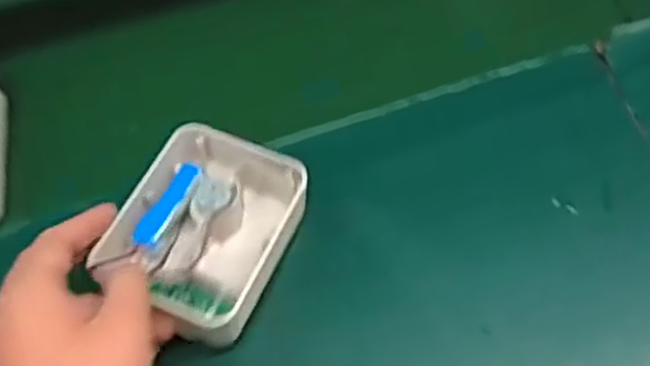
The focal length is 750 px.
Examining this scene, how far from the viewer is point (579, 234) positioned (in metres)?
0.517

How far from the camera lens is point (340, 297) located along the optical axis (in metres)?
0.496

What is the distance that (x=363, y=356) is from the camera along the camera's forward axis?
18.93 inches

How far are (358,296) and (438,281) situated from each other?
0.181 ft

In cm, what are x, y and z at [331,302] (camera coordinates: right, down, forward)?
(0.6, 7.9, 49.5)

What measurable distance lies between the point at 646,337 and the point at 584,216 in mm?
95

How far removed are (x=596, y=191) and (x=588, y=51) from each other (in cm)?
12.7

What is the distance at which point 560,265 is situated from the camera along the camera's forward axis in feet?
1.666

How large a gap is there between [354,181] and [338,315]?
0.093 meters

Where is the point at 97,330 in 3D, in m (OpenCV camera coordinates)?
(-0.118, 0.078, 0.404)

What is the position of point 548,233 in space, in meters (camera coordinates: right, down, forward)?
(0.160, 0.037, 0.518)

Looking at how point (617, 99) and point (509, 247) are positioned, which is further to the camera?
point (617, 99)

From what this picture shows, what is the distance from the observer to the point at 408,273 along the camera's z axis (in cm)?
50.0

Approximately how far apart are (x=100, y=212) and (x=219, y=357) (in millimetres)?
117

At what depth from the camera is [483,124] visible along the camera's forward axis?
0.554 meters

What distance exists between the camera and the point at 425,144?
0.538 m

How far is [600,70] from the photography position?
57.9cm

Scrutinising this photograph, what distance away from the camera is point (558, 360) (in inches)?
18.59
